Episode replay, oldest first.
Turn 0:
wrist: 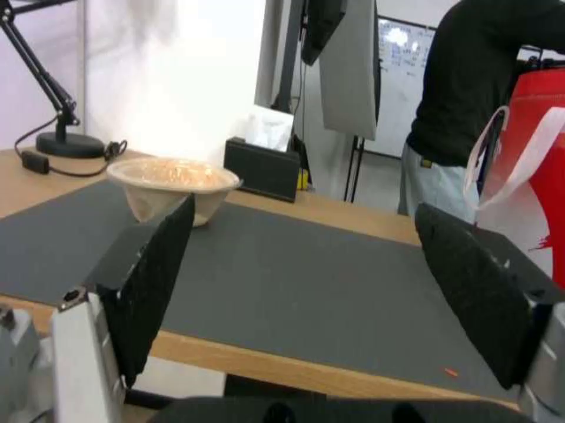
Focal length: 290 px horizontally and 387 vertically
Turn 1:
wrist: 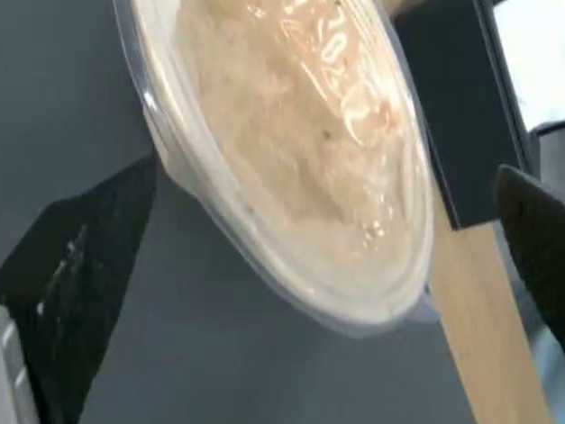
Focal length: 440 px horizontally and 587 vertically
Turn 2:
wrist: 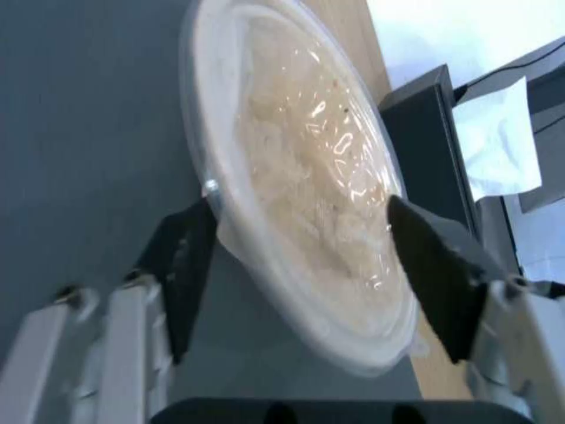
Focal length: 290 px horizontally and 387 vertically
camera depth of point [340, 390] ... 242 mm
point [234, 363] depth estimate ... 168 mm
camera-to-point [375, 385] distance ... 287 mm
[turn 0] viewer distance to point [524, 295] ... 74 mm
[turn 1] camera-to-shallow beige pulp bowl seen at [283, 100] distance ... 225 mm
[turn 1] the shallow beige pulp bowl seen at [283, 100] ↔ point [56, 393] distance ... 163 mm
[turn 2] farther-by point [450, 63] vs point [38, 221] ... 344 mm
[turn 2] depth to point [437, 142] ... 360 mm
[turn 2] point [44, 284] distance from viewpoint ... 108 mm
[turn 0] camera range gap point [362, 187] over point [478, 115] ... 1831 mm
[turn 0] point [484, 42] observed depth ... 1143 mm
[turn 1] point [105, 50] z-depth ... 189 mm
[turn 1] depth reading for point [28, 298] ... 77 mm
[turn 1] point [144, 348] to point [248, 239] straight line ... 69 mm
